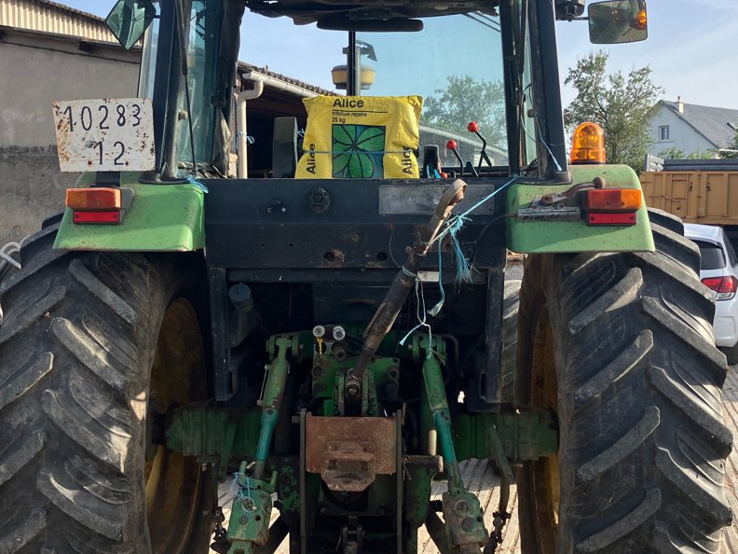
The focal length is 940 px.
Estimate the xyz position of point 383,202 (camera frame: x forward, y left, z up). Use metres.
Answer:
(3.25, -0.05, 0.26)

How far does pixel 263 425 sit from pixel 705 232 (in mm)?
8866

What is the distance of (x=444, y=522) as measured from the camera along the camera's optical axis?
3231 millimetres

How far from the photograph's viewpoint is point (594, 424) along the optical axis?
2872 millimetres

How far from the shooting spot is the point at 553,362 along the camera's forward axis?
3.99 metres

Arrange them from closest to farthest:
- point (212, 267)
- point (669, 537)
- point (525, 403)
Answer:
point (669, 537)
point (212, 267)
point (525, 403)

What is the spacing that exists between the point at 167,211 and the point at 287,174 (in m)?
1.62

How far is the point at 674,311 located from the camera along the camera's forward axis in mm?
3023

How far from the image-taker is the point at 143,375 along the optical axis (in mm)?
3099

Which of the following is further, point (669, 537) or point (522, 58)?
point (522, 58)

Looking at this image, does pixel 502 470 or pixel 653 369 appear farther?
pixel 502 470

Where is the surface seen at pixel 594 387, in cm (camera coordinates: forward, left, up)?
(287, -69, -34)

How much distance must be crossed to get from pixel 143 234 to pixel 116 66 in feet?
35.1

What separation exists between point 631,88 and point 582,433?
41198 millimetres

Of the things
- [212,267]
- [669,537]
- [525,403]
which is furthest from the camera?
[525,403]

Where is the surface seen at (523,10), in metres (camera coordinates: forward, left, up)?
(3.85, -0.63, 1.09)

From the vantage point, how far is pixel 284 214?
3276 millimetres

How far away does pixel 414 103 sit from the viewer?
409 centimetres

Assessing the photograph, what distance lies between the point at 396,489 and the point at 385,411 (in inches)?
14.0

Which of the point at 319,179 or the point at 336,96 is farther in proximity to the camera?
the point at 336,96

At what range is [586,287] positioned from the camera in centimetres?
309

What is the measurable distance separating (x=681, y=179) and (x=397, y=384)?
21.2 m

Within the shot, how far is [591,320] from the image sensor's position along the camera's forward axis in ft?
9.72
